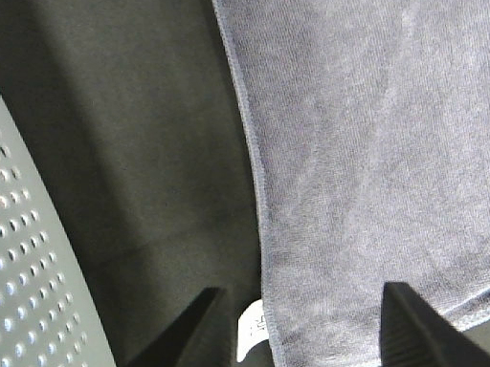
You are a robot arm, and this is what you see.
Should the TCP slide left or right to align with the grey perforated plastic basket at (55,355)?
left
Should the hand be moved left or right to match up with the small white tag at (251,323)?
left
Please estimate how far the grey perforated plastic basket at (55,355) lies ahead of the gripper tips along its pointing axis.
approximately 6.4 centimeters
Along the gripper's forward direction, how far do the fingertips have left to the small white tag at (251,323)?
approximately 12.1 centimeters
